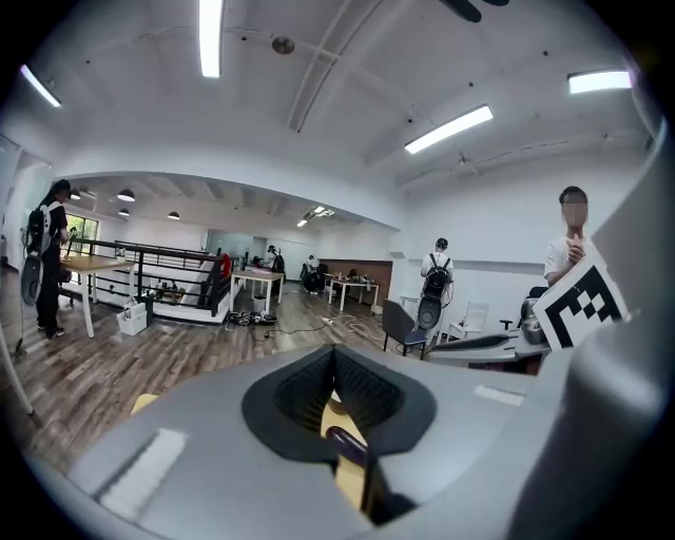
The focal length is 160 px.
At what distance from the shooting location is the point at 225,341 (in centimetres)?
165.5

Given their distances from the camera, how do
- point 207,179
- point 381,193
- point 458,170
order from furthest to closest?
point 381,193
point 458,170
point 207,179

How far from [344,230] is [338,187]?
3625mm

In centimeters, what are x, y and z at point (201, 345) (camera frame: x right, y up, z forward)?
(-152.1, -90.0, 141.5)

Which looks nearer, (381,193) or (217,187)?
(381,193)

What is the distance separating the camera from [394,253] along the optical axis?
153.53 inches

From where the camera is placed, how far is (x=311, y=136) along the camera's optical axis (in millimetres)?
2556

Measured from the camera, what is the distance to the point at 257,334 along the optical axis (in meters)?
2.03

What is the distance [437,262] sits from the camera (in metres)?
2.14

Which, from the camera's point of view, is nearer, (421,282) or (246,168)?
(246,168)

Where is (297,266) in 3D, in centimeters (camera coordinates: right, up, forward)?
(-139.1, 5.4, 607.8)

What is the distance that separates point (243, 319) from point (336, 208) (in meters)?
2.55

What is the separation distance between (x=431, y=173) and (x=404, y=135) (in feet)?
3.36

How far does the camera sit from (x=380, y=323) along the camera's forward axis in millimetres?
3431

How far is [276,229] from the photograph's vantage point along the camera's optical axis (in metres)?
5.67

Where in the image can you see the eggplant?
(348, 446)

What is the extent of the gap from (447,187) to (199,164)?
4.67 meters

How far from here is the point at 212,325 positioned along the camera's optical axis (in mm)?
1951
